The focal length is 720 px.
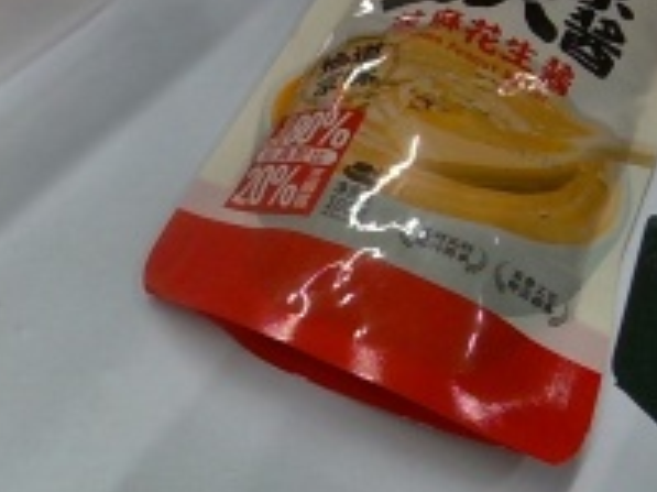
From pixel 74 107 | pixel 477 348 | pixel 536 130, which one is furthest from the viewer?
pixel 74 107

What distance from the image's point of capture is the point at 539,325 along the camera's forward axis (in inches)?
5.50

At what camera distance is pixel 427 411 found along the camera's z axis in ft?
0.440

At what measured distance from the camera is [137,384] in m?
0.145

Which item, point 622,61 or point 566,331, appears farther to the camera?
point 622,61

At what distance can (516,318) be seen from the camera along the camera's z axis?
0.453 ft

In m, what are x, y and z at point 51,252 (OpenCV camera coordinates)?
(-0.065, 0.002, 0.161)

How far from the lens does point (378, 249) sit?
13.9cm

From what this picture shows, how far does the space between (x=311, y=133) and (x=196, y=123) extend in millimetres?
39

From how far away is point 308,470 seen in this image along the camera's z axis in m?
0.138

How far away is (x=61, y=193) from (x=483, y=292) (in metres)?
0.101

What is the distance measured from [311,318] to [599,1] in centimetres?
11.2

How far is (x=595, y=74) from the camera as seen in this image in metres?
0.176

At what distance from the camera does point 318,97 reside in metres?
0.167

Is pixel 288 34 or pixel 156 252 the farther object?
pixel 288 34

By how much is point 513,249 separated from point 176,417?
0.242ft

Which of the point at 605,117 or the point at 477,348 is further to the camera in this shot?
the point at 605,117

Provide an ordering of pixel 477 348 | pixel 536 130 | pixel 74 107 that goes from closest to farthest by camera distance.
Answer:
pixel 477 348, pixel 536 130, pixel 74 107

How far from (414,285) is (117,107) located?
0.318 ft

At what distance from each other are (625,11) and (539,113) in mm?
41

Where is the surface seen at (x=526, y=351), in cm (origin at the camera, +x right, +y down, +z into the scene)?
(3.5, 1.9, 13.7)

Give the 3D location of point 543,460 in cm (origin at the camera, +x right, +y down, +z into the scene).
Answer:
(3.7, 3.8, 13.2)

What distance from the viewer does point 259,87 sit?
17.9cm
